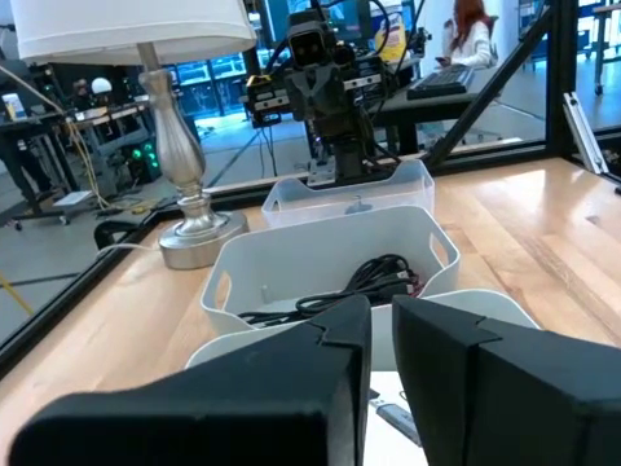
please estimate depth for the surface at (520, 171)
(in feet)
2.2
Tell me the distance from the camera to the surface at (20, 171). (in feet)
12.7
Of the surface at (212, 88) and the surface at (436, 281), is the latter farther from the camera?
No.
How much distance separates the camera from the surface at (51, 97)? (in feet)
12.7
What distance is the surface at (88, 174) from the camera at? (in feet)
13.2
